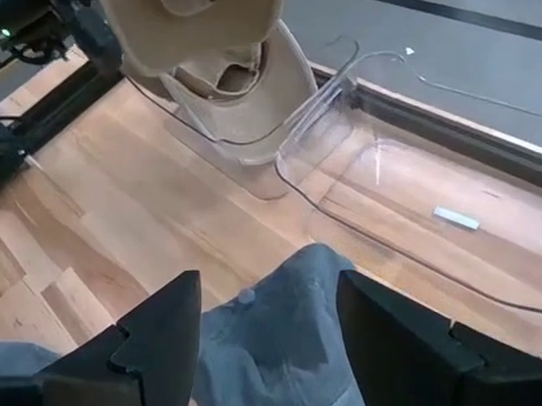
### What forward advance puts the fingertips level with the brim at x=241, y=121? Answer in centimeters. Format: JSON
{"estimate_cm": 37.9}

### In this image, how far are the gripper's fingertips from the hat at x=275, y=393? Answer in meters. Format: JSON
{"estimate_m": 0.224}

